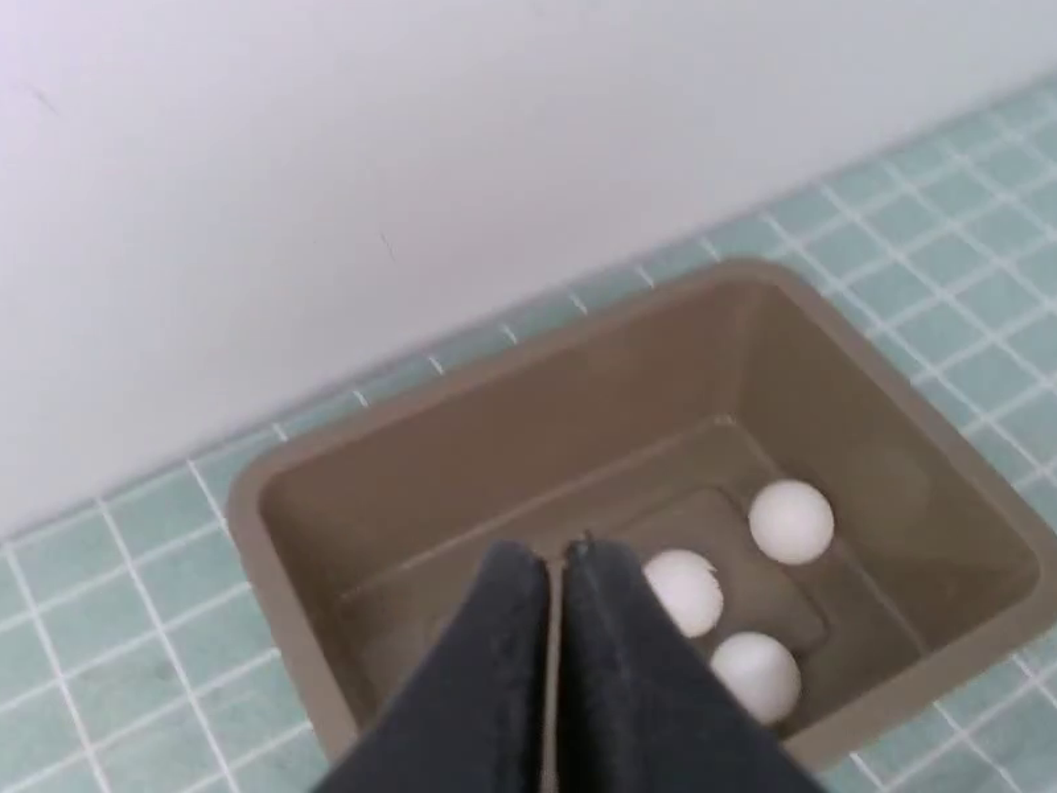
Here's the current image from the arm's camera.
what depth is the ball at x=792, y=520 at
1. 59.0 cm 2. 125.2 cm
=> 1.
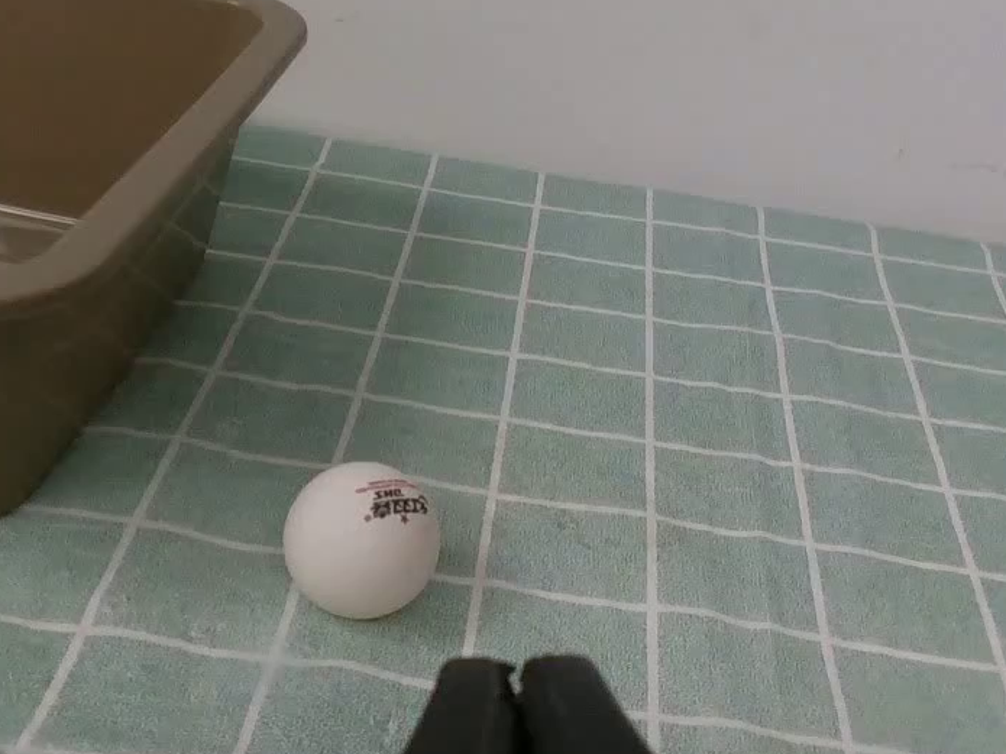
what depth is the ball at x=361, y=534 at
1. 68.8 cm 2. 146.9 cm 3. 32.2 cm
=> 3.
